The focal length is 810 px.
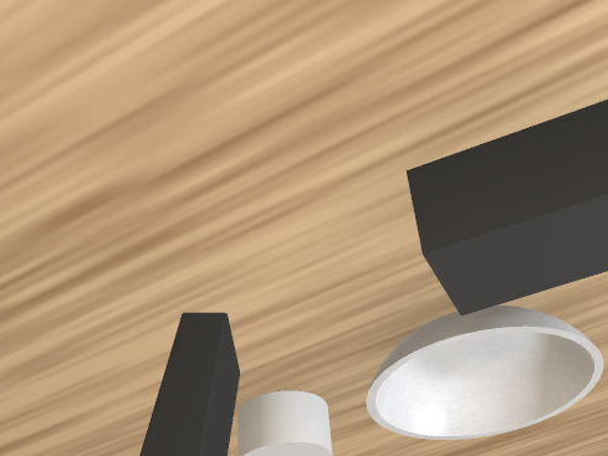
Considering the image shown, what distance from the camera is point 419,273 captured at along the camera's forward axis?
23.9 centimetres

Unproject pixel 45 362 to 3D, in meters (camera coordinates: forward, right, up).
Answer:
(0.263, -0.081, -0.043)

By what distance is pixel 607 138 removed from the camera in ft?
0.594

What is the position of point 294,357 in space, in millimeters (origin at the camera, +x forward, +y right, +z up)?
(273, -3, -44)

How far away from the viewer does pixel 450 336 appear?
0.759 feet

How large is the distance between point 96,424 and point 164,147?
148 mm

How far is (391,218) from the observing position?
217 millimetres

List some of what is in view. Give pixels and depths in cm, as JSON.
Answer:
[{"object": "cap", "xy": [284, 435], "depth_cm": 28.0}, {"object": "bowl", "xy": [483, 374], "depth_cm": 28.5}, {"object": "block", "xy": [546, 205], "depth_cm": 17.8}]

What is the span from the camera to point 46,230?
212mm

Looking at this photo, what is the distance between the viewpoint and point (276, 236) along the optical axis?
0.723ft

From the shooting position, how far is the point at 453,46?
6.78 inches

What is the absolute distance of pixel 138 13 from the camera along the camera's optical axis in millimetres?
162
